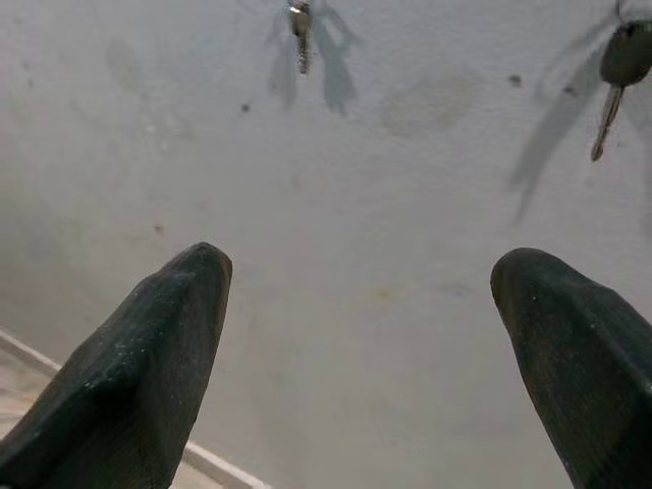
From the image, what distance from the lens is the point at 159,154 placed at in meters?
0.51

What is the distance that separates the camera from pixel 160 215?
0.57 metres

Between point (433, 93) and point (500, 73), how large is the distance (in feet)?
0.16

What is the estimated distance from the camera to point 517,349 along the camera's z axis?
0.09 m

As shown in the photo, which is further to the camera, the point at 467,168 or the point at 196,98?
the point at 196,98

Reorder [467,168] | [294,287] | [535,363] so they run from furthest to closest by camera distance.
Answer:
[294,287], [467,168], [535,363]

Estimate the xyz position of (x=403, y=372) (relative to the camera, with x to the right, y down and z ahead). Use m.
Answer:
(0.090, 0.158, 0.467)

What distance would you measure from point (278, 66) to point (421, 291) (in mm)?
249

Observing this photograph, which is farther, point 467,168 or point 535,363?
point 467,168

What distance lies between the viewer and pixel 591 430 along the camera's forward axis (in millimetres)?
67

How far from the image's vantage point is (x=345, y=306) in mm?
466

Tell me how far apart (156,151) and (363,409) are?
419 millimetres

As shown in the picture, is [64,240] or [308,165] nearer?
[308,165]

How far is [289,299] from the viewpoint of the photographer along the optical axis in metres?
0.51

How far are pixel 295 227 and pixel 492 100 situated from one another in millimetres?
232

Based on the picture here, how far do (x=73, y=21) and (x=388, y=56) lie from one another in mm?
399

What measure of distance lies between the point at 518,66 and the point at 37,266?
1016mm

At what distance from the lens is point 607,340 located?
0.211ft

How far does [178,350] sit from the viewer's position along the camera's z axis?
0.07 m

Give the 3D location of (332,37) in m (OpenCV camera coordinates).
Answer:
(0.007, -0.158, 0.334)

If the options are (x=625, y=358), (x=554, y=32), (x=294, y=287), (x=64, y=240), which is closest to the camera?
(x=625, y=358)

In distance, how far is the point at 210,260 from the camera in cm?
9.0

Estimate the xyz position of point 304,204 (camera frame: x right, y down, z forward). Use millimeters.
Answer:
(-21, -30, 428)
